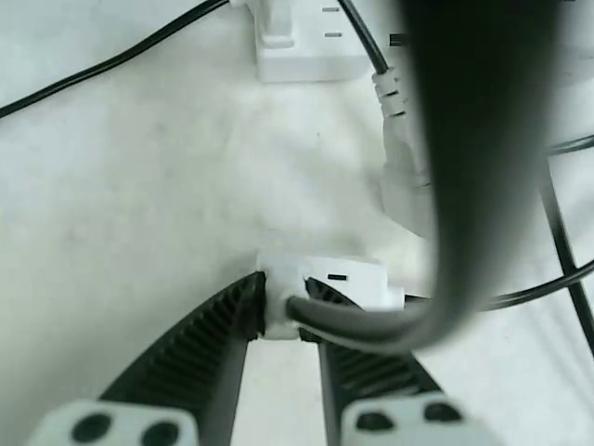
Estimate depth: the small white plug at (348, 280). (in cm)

14.3 cm

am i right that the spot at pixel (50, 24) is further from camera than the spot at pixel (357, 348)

yes

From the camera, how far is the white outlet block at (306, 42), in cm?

16.2 cm

